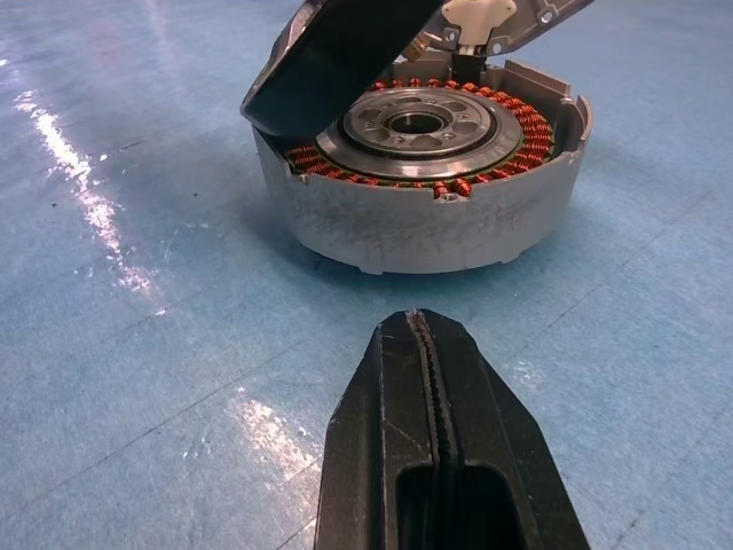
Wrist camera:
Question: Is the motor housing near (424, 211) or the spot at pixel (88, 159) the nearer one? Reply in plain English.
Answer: The motor housing near (424, 211) is nearer.

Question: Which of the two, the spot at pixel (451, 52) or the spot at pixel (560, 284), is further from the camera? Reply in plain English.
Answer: The spot at pixel (451, 52) is further away.

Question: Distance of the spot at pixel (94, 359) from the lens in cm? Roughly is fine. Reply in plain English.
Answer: That's 11 centimeters.

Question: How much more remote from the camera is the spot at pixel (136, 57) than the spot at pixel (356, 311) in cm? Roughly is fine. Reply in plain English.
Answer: 15 centimeters behind.

